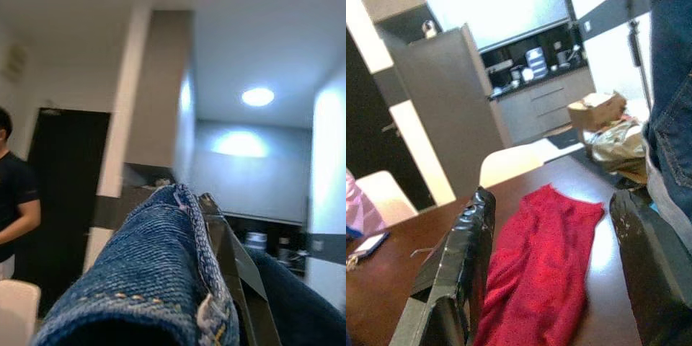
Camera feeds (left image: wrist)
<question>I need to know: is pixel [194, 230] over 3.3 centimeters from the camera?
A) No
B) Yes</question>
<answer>B</answer>
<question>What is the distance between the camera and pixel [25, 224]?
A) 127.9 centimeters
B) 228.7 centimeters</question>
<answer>A</answer>
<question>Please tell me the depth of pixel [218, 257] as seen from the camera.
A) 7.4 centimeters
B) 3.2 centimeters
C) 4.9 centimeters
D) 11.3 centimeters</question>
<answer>A</answer>
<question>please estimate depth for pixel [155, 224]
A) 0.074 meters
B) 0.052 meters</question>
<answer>A</answer>
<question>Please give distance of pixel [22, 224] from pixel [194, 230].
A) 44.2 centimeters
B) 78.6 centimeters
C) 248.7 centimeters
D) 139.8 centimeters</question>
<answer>D</answer>
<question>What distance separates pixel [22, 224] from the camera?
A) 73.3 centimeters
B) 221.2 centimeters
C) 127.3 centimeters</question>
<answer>C</answer>
